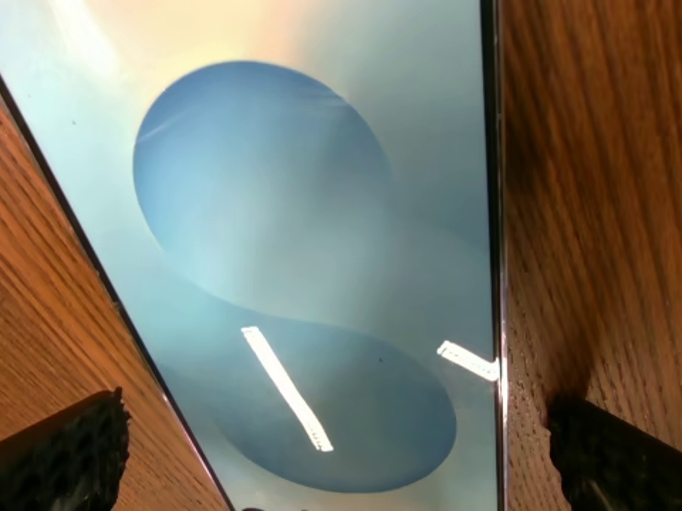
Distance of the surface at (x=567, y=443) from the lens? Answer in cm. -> 9.4 cm.
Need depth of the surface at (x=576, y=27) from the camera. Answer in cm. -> It's about 6.0 cm away.
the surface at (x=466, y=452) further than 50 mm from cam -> Yes
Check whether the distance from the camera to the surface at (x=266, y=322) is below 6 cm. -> No
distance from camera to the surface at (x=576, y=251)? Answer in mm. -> Estimated at 77 mm.
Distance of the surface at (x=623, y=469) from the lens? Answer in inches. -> Depth: 3.0 in.
